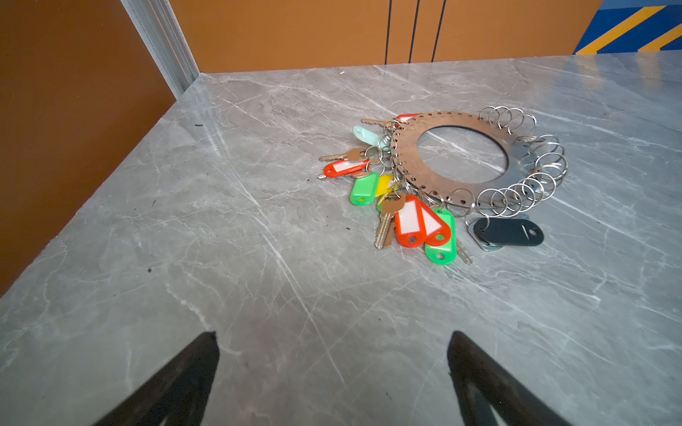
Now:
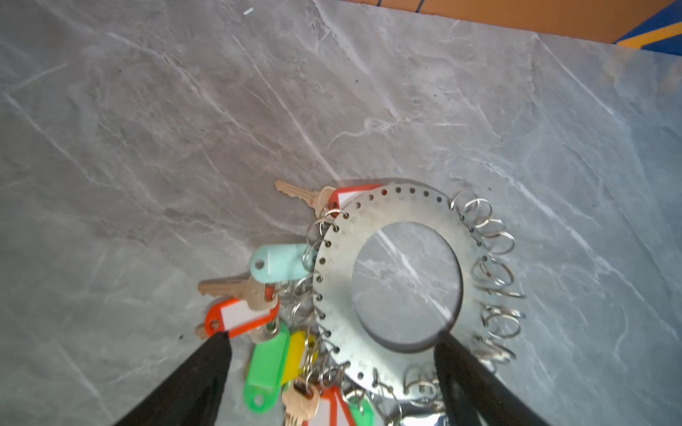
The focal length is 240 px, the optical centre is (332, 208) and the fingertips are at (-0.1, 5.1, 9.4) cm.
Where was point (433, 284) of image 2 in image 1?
[481, 155]
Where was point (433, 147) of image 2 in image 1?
[458, 101]
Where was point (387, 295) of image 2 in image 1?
[446, 160]
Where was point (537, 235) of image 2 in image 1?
[561, 130]
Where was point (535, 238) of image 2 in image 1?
[560, 131]
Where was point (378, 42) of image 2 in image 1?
[412, 72]
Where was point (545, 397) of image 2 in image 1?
[630, 220]
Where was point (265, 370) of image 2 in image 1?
[363, 188]
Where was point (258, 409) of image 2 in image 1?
[360, 204]
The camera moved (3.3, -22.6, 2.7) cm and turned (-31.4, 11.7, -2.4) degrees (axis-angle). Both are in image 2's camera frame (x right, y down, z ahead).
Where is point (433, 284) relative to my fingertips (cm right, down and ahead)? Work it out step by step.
Same point in image 1: (481, 155)
Lens distortion: small
With the camera's turn undone = (481, 155) rotated by (31.4, -11.7, 2.4) degrees = (459, 4)
Disparity in y = 4 - 284 = -280 px
Pixels from centre = 4 - 208 = -204 px
Depth = (focal length * move down - pixels from centre * move ahead) / disparity = (240 * (-22.6) - (-204) * 2.7) / (-280) = (-5424 - (-550.8)) / (-280) = -4873.2 / (-280) = 17.4 cm
Right of the camera: about 7.4 cm
Down from the camera: about 5.2 cm
From the fingertips = (right, down, depth) - fingertips = (7.4, 5.2, 17.4) - (-0.1, 5.1, 9.4) = (7.5, 0.1, 8.0) cm
If I closed now, would that point be between the fingertips? no
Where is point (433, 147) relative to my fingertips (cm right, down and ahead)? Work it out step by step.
Same point in image 1: (458, 101)
Lens distortion: small
With the camera's turn undone = (458, 101) rotated by (31.4, -11.7, 2.4) degrees = (458, -99)
Disparity in y = -99 - 147 = -246 px
Pixels from centre = -99 - 208 = -307 px
Depth = (focal length * move down - pixels from centre * move ahead) / disparity = (240 * (-22.6) - (-307) * 2.7) / (-246) = (-5424 - (-828.9)) / (-246) = -4595.1 / (-246) = 18.7 cm
Right of the camera: about 7.9 cm
Down from the camera: about -4.5 cm
From the fingertips = (right, down, depth) - fingertips = (7.9, -4.5, 18.7) - (-0.1, 5.1, 9.4) = (8.0, -9.6, 9.3) cm
If I closed now, would that point be between the fingertips? no
